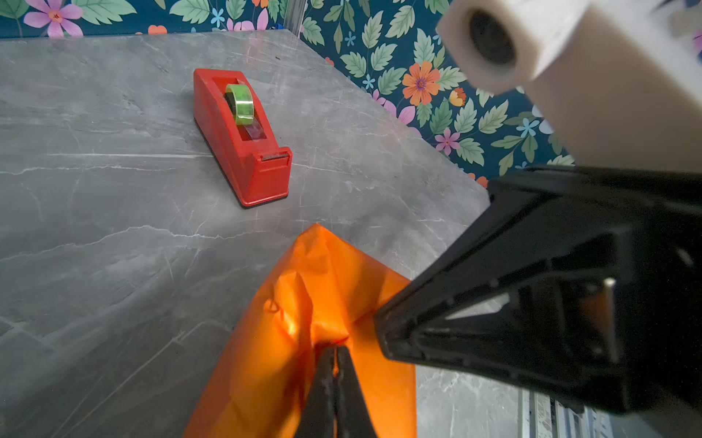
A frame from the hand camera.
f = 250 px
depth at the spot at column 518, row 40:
64 millimeters.
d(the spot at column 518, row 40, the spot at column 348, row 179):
324 millimeters.
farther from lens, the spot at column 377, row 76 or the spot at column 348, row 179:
The spot at column 377, row 76.
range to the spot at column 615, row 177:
72 millimeters.
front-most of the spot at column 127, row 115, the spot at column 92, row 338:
The spot at column 92, row 338.
